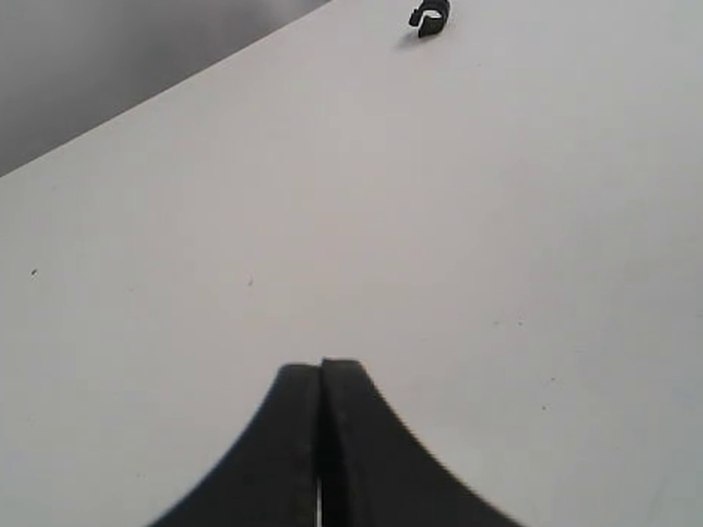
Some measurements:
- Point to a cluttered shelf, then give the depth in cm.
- This photo doesn't show any cluttered shelf.
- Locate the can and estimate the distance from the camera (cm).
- I can't answer that: there isn't a can in the photo.
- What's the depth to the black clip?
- Close to 50.7 cm.
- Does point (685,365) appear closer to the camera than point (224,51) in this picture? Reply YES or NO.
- YES.
